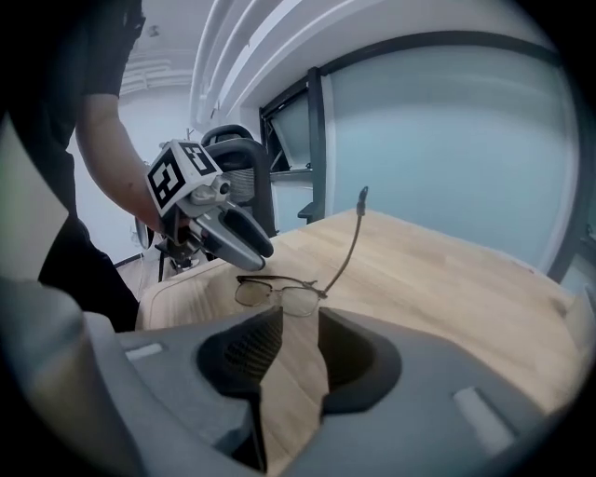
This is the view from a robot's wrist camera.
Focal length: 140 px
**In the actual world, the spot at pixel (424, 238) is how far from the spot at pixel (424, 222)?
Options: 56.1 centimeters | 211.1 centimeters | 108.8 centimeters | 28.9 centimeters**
56.1 centimeters

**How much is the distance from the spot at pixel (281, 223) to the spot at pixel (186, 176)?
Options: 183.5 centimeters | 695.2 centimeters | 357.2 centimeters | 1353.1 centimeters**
183.5 centimeters

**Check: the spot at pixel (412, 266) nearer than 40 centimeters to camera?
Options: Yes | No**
Yes

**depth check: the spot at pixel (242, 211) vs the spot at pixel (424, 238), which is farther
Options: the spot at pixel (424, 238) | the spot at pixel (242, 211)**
the spot at pixel (424, 238)

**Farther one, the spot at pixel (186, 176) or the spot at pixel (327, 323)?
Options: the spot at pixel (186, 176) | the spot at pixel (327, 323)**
the spot at pixel (186, 176)

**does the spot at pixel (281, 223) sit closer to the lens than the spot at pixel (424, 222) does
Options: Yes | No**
No

